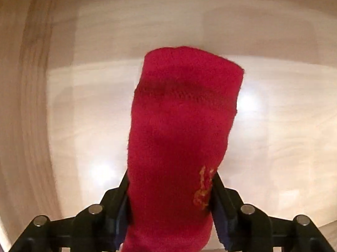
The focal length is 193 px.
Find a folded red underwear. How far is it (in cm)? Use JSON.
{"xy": [183, 146], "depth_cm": 9.0}
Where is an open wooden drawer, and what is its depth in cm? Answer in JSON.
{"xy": [18, 99], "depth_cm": 10.2}
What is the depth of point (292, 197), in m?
0.141
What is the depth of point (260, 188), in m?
0.142
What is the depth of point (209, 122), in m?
0.091
